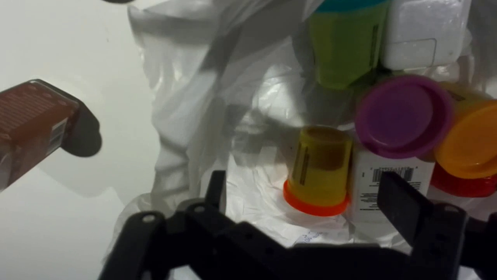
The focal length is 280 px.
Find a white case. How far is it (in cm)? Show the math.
Pixel: (424, 35)
Endpoints: (385, 35), (464, 35)
Size in pixels = 464 - 385 = 79 px
True size ≈ 4.4 cm
Depth = focal length × true size / size in pixels = 280 × 4.4 / 79 = 15.6 cm
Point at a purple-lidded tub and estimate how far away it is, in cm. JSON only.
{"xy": [404, 117], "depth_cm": 16.3}
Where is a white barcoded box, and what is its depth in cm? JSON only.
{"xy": [365, 187], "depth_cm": 21.1}
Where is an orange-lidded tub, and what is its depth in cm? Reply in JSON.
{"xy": [471, 140], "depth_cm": 16.5}
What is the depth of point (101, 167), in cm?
26.9
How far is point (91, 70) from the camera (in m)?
0.221
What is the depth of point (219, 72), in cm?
12.0
